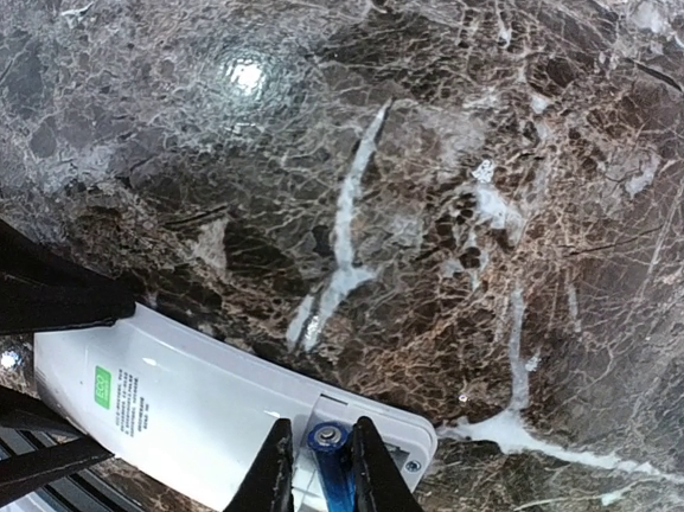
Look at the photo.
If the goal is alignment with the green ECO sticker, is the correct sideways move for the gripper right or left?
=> left
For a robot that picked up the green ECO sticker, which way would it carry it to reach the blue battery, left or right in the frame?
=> right
